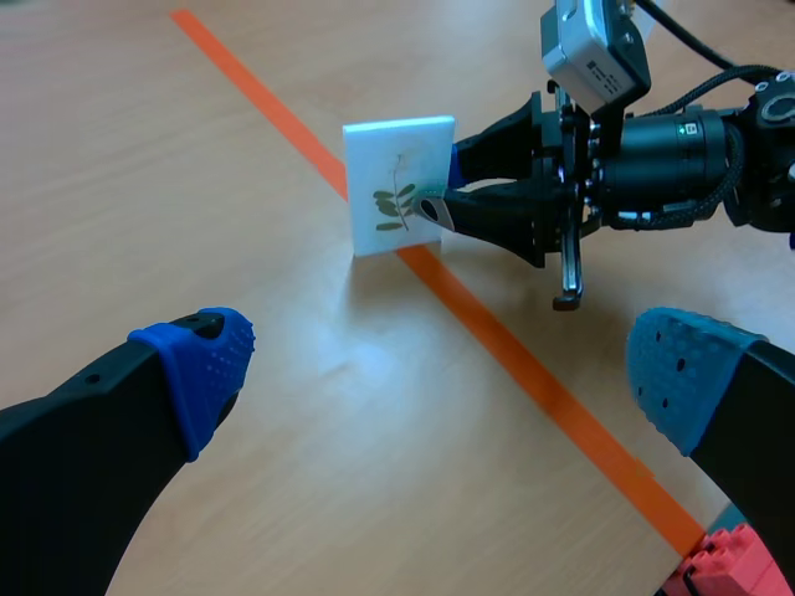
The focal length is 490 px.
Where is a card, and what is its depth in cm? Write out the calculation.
Position in the image: (398, 188)
Opposite edges: (348, 190), (446, 182)
Size in the image = √((446 − 348)² + (190 − 182)²) = 98 px
Physical size ≈ 5.7 cm
Distance = focal length × physical size ÷ size in the image = 490 × 5.7 ÷ 98 = 28.5 cm
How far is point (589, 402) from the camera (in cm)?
27.2
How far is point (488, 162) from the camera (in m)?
0.287
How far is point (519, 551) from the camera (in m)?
0.231
